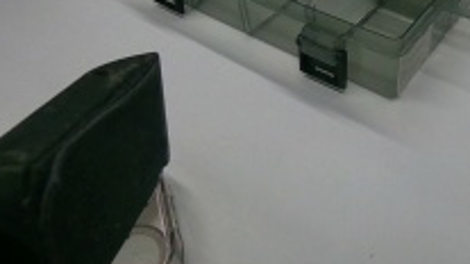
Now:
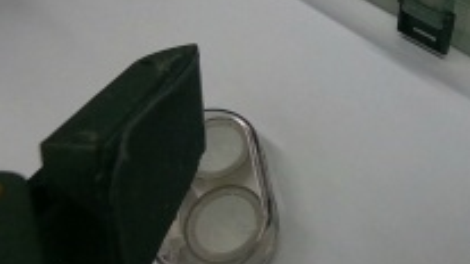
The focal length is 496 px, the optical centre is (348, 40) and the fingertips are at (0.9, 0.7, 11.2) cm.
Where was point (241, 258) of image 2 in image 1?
out of view
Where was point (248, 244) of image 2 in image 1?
out of view
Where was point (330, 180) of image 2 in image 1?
[236, 213]
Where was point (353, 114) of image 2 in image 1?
[258, 150]
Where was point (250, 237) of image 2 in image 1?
out of view
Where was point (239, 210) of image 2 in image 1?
[144, 247]
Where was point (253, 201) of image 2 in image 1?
[157, 238]
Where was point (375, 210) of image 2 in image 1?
[278, 236]
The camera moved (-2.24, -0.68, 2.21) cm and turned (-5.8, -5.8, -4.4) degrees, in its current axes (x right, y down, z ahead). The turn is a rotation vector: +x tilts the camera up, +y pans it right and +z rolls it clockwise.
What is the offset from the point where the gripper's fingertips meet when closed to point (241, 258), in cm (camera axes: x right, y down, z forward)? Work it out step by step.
In image 1: out of view, so can't triangulate
Depth by eye ~ 15.2 cm
Right of the camera = (x - centre x) * depth / focal length = (241 - 348) * 15.2 / 496 = -3.3 cm
Down from the camera = (y - centre y) * depth / focal length = (258 - 40) * 15.2 / 496 = 6.7 cm
From the fingertips = (right, down, depth) - fingertips = (-3.3, 6.7, 15.2) - (0.9, 0.7, 11.2) = (-4.2, 6.0, 4.0) cm
Between the fingers? no
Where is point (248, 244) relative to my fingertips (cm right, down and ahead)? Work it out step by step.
In image 1: out of view, so can't triangulate
Depth by eye ~ 15.4 cm
Right of the camera = (x - centre x) * depth / focal length = (248 - 348) * 15.4 / 496 = -3.1 cm
Down from the camera = (y - centre y) * depth / focal length = (244 - 40) * 15.4 / 496 = 6.3 cm
From the fingertips = (right, down, depth) - fingertips = (-3.1, 6.3, 15.4) - (0.9, 0.7, 11.2) = (-4.0, 5.6, 4.2) cm
Between the fingers? no
